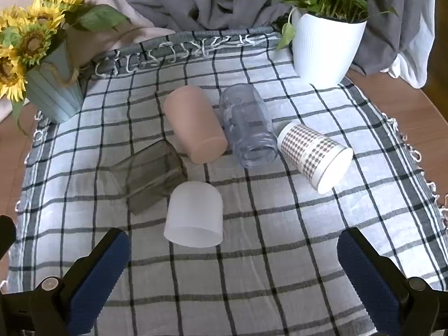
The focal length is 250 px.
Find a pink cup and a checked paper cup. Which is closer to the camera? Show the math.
Pink cup: at (191, 116), depth: about 35.0 cm
Checked paper cup: at (321, 159), depth: about 29.8 cm
Compare the depths: 29.8 < 35.0
Closer to the camera: checked paper cup
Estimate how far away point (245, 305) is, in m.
0.257
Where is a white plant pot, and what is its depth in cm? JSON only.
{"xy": [326, 45], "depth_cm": 38.1}
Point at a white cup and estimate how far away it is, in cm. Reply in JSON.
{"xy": [193, 222], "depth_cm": 26.2}
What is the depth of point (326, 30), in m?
0.354
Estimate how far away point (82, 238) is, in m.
0.308
